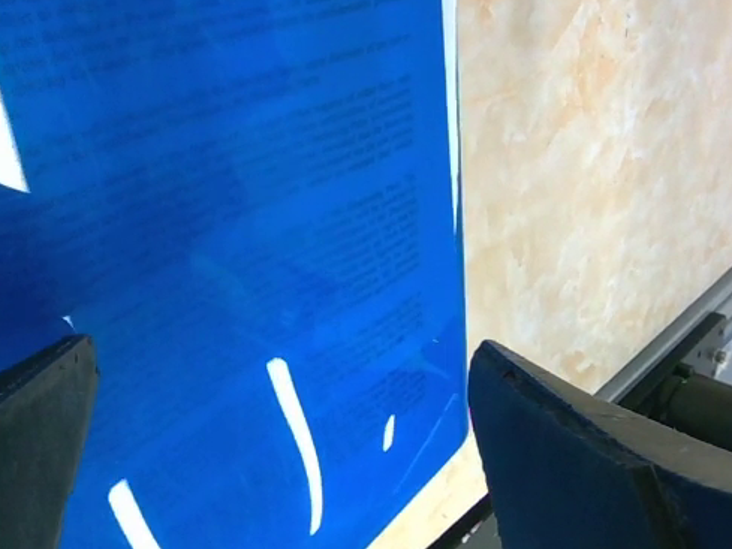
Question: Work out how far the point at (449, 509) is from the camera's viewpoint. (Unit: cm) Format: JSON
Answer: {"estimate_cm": 33.8}

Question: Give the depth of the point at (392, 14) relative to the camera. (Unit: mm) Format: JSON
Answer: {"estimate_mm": 207}

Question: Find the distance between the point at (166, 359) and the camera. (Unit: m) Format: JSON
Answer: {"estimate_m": 0.180}

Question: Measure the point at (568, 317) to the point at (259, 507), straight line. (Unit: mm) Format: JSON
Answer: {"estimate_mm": 216}

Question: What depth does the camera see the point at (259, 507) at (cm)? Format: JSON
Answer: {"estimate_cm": 22.8}

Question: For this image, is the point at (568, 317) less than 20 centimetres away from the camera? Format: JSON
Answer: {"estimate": false}

